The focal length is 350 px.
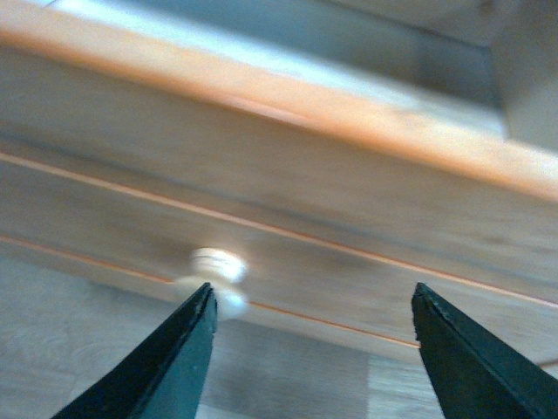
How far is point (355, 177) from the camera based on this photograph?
3.04 inches

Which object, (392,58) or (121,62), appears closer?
(121,62)

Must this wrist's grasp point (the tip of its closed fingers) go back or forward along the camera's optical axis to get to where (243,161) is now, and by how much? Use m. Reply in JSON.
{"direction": "back", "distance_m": 0.021}

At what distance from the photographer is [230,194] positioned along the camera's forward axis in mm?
90

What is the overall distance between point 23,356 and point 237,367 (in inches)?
9.43

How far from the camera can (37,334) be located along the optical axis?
0.40 meters

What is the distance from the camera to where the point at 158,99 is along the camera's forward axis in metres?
0.07

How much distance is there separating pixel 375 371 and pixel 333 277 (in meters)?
0.38

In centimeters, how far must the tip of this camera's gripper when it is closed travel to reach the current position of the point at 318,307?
4.1

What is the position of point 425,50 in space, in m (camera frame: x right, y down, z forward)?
(0.125, -0.140, 0.296)

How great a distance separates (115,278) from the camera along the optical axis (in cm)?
15.4

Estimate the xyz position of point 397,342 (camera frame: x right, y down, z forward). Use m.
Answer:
(0.053, 0.058, 0.157)

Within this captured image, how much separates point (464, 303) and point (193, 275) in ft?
0.29

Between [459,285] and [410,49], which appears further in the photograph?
[410,49]

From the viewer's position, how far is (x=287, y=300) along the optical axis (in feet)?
0.45

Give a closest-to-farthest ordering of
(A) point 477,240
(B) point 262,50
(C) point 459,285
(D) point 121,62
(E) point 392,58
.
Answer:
(D) point 121,62 → (A) point 477,240 → (C) point 459,285 → (B) point 262,50 → (E) point 392,58

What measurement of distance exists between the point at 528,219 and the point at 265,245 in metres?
0.07

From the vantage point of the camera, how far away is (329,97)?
7.2 centimetres

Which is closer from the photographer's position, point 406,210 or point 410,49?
point 406,210

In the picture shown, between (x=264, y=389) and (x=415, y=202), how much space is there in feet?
1.27

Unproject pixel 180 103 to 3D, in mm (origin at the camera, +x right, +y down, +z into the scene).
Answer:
(-20, -22, 70)

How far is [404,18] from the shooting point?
12.24 inches

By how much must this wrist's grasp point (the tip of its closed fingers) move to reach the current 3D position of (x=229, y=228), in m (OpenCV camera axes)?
(-0.022, -0.018, 0.002)

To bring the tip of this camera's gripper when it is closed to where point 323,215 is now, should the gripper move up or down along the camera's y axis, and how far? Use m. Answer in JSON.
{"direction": "up", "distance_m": 0.022}

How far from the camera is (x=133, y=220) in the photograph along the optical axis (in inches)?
4.27

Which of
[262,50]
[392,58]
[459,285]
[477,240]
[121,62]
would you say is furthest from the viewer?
[392,58]

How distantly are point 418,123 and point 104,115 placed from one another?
0.07 meters
